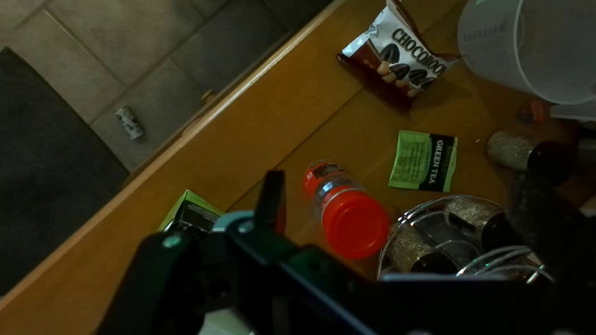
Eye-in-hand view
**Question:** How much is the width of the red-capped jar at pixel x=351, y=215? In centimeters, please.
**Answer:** 4.9

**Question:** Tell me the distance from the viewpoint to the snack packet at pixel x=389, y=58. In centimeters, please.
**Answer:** 41.9

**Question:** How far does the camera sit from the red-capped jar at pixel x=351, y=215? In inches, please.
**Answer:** 13.1

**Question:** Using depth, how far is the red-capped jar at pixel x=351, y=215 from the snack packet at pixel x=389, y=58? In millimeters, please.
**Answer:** 172

